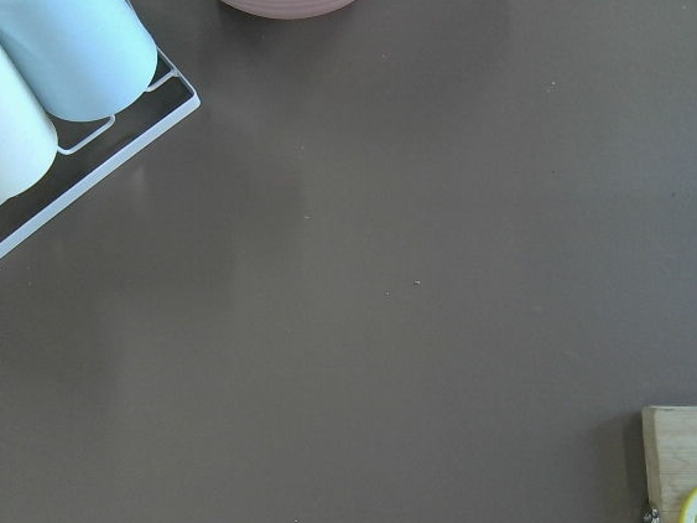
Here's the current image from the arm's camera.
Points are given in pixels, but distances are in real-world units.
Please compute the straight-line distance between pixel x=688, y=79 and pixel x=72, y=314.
474 mm
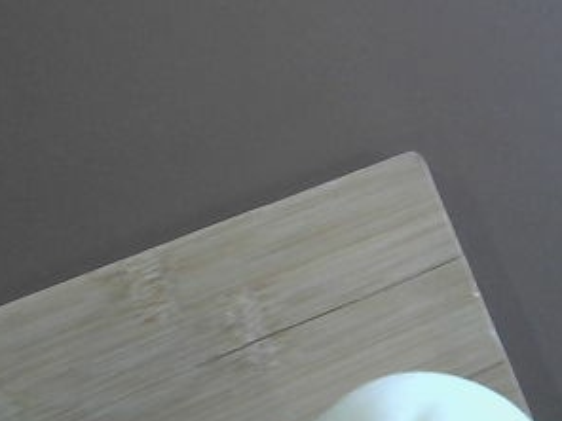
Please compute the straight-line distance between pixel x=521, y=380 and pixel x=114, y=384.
116 mm
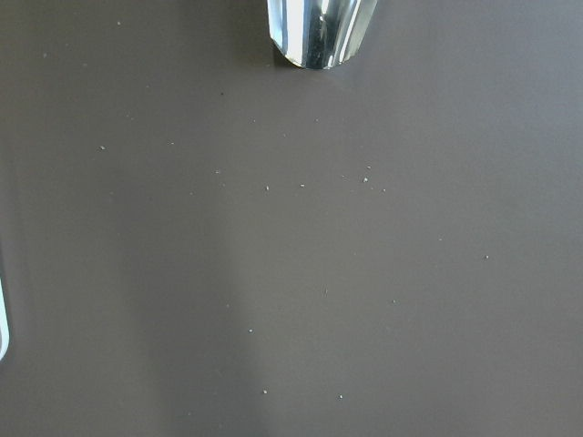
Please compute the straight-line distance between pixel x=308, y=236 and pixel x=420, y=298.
109 mm
